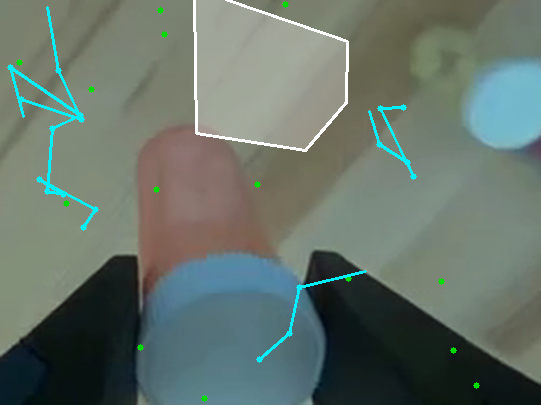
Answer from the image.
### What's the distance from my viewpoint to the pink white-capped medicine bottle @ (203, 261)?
9.3 centimeters or so.

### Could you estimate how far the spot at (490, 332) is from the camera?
It's roughly 34.3 centimeters from the lens.

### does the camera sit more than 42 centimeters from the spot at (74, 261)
no

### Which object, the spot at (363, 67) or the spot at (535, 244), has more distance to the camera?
The more distant is the spot at (535, 244).

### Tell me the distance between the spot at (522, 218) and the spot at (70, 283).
I'd say 19.0 centimeters.

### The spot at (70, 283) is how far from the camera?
28.7 centimeters from the camera.

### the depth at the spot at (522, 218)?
Roughly 31.4 centimeters from the viewpoint.

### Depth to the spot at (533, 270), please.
It's 33.0 centimeters away.

